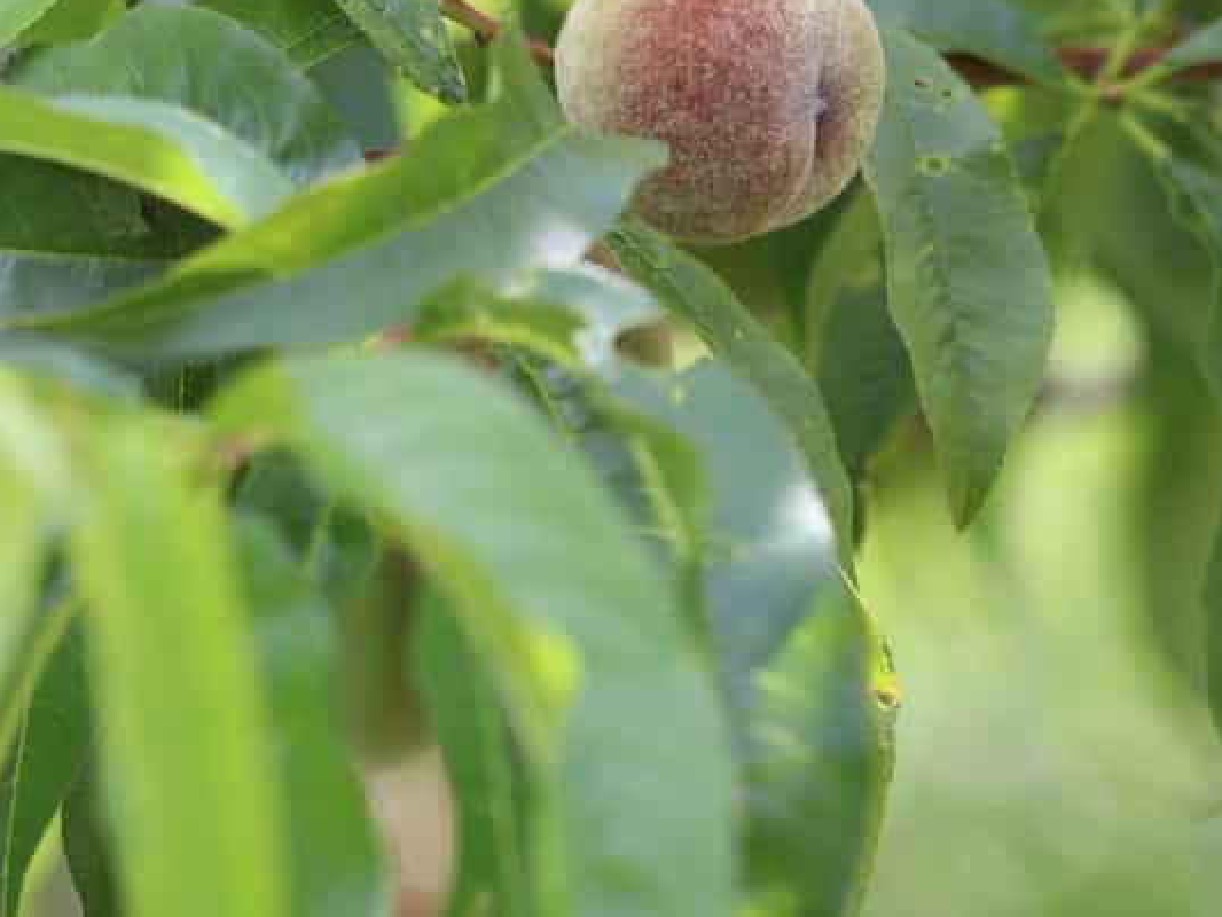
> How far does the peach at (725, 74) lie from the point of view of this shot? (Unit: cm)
Around 53.4 centimetres.
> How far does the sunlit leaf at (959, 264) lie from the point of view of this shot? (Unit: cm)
Around 55.3 centimetres.
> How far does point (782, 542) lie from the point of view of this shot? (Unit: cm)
Around 44.2 centimetres.
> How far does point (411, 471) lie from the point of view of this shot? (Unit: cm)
Around 39.4 centimetres.
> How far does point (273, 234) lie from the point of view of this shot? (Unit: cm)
Around 45.6 centimetres.
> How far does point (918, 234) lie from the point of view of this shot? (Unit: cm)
Around 55.5 centimetres.
